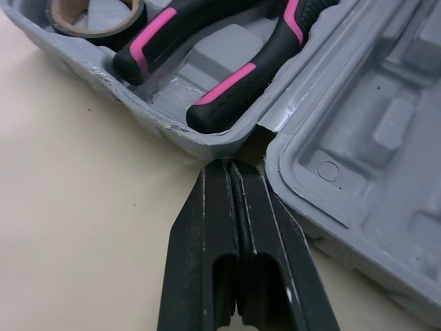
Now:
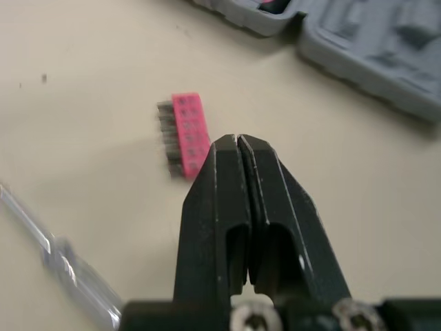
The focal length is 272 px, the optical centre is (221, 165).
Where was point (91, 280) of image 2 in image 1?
out of view
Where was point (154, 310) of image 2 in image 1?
on the gripper
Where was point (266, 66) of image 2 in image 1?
out of view
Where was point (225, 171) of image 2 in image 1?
on the gripper
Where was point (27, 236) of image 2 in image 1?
out of view
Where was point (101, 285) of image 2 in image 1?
out of view
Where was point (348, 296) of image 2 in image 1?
on the gripper
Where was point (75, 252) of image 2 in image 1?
out of view
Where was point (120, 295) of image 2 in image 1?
out of view
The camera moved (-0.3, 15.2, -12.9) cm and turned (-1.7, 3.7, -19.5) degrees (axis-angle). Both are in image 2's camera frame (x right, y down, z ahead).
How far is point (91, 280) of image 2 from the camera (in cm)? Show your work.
Same point in image 1: out of view, so can't triangulate
Depth by eye ≈ 14.1 cm
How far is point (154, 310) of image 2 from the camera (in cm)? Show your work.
Same point in image 1: it moves with the camera, so can't triangulate
Depth by eye ≈ 5.0 cm
